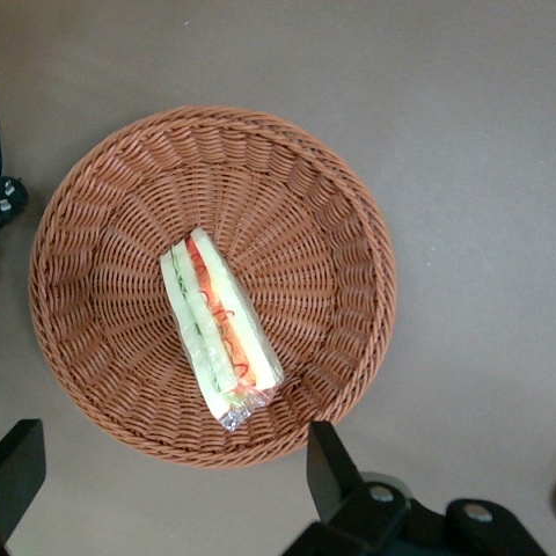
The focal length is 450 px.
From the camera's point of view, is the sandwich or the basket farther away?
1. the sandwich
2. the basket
2
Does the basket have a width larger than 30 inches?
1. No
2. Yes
1
